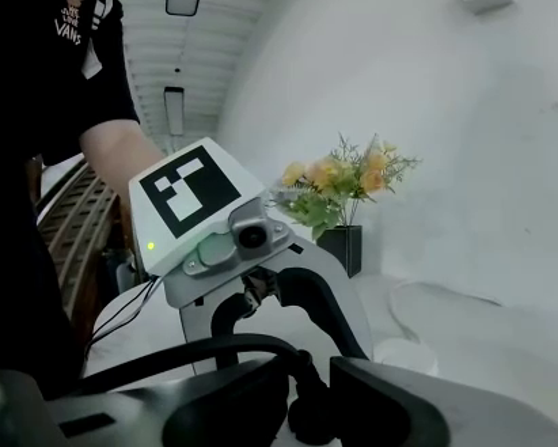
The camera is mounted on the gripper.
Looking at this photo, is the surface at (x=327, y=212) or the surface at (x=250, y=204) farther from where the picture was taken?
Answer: The surface at (x=327, y=212)
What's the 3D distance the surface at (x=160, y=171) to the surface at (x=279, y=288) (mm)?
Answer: 125 mm
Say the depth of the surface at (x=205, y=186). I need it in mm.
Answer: 136 mm
